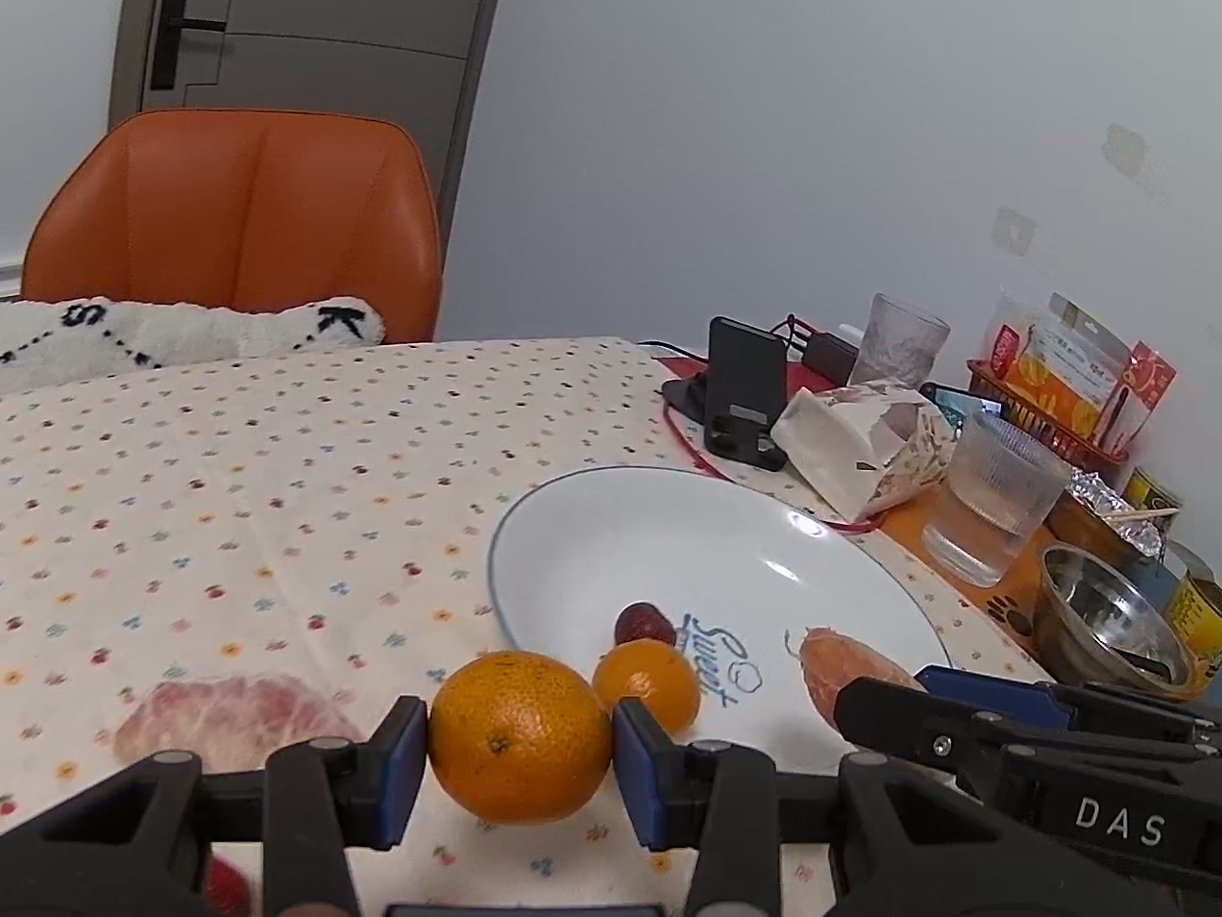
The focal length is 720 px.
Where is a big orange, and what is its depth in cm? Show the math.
Pixel: (517, 727)
Edges: (519, 652), (519, 823)
Apparent size = 823 - 652 = 171 px
Actual size ≈ 3.7 cm
Distance from the camera = focal length * actual size / apparent size = 720 * 3.7 / 171 = 15.6 cm
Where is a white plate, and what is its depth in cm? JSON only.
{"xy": [735, 566], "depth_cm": 35.1}
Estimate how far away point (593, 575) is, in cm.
32.1
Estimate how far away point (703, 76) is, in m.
1.028
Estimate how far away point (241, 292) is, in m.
0.739
